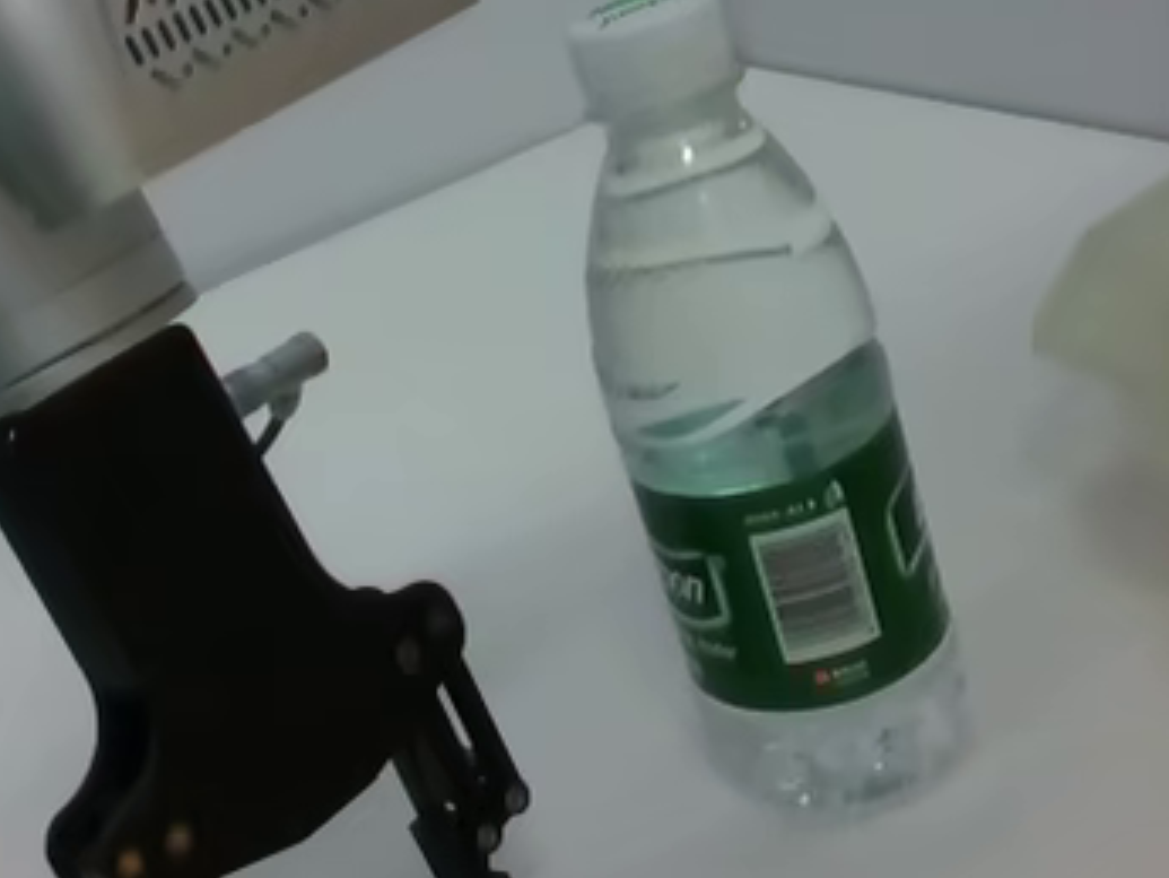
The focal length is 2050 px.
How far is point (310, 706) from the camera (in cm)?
36.5
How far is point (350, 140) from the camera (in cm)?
95.8
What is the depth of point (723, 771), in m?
0.472
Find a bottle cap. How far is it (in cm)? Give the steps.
Pixel: (652, 49)
Edge pixels: (576, 72), (725, 27)
Size in pixels = sqrt((725 - 576)^2 + (72 - 27)^2) = 156 px
True size: about 3.1 cm
Distance from the camera = focal length * true size / size in pixels = 2050 * 3.1 / 156 = 40.7 cm
